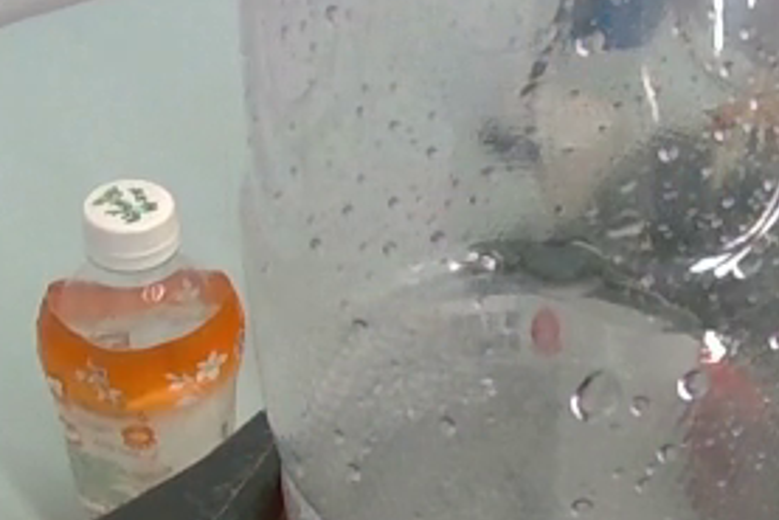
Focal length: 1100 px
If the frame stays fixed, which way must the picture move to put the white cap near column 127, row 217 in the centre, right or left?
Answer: right
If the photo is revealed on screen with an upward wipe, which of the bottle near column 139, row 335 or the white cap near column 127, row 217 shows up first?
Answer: the bottle
